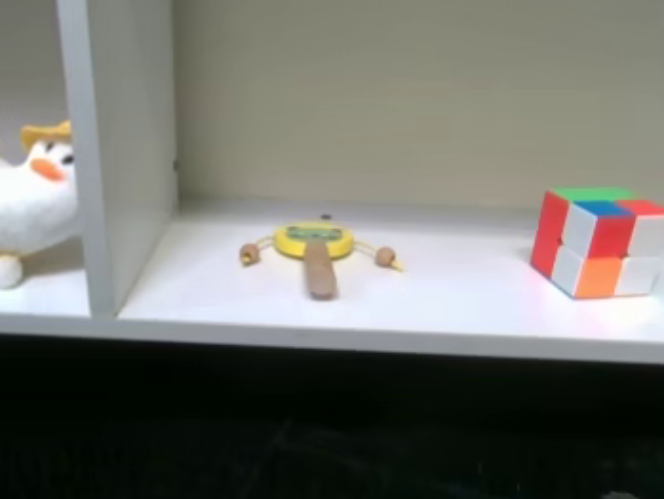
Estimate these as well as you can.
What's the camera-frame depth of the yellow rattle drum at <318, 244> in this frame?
15.0 inches
